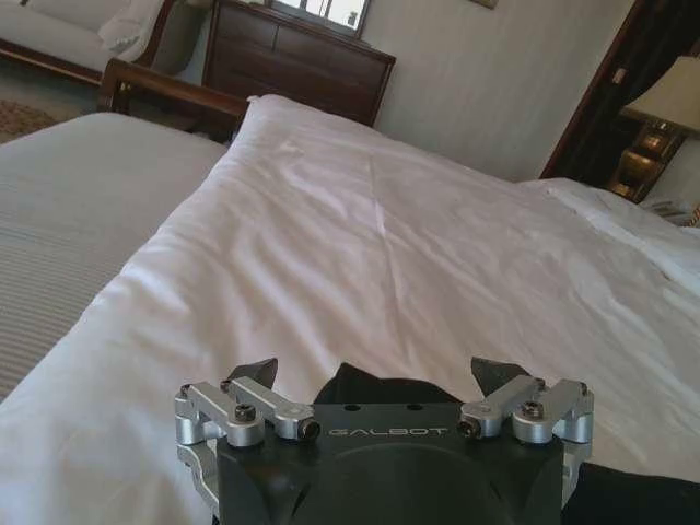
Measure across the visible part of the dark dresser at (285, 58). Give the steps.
Physical size ~ 114.6 cm
Opposite edges: (208, 41), (388, 81)
Size in pixels = sqrt((388 - 208)**2 + (81 - 41)**2) = 184 px
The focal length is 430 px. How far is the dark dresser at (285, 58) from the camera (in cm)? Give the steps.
Depth = focal length * physical size / size in pixels = 430 * 114.6 / 184 = 267.8 cm
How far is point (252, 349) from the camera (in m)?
0.364
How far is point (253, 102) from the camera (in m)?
1.430
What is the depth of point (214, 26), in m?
2.609
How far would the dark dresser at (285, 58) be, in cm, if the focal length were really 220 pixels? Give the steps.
Depth = focal length * physical size / size in pixels = 220 * 114.6 / 184 = 137.0 cm
